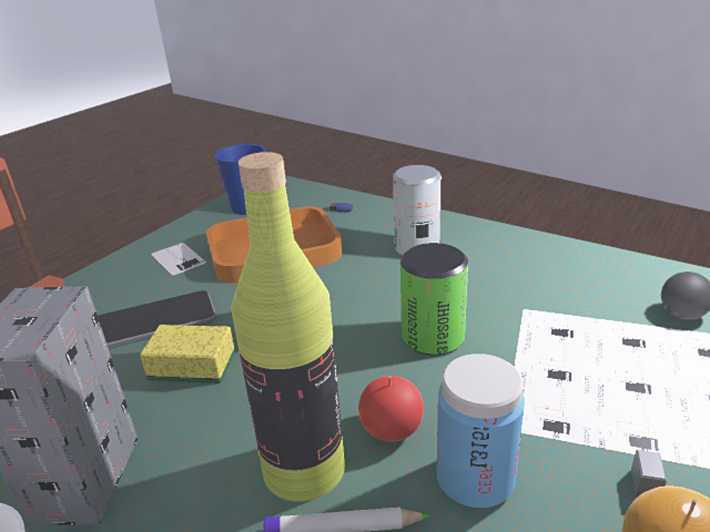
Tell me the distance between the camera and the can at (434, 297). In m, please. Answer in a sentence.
Its depth is about 0.648 m.

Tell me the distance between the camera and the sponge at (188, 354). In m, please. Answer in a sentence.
Its depth is about 0.658 m.

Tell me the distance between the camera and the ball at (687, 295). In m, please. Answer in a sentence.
Its depth is about 0.693 m.

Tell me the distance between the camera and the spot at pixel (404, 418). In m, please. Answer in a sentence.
Its depth is about 0.554 m.

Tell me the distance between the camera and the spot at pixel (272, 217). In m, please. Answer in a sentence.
Its depth is about 0.417 m.

